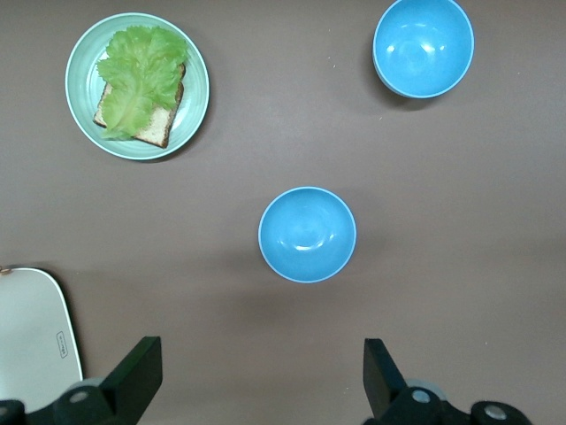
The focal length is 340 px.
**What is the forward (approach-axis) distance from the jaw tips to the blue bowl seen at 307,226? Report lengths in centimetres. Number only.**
35.0

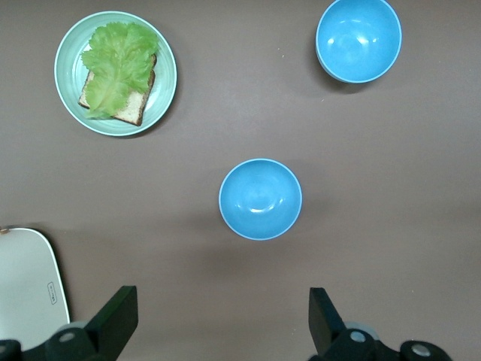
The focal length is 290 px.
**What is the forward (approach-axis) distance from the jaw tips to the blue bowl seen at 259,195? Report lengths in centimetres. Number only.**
35.1

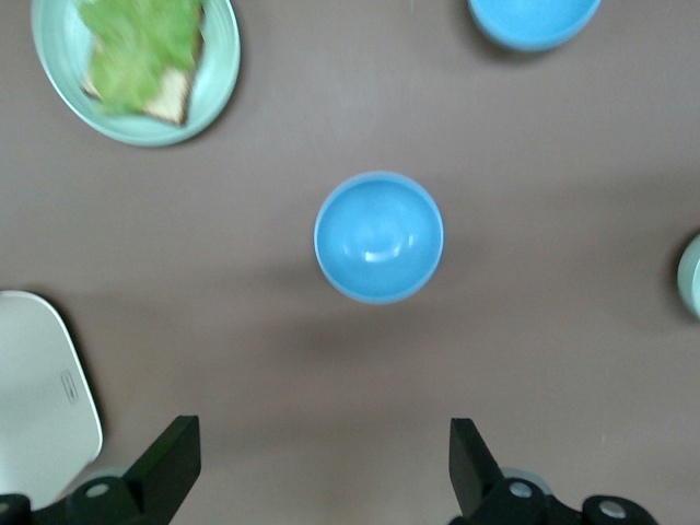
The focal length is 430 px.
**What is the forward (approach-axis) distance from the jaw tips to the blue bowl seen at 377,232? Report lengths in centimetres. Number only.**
32.5

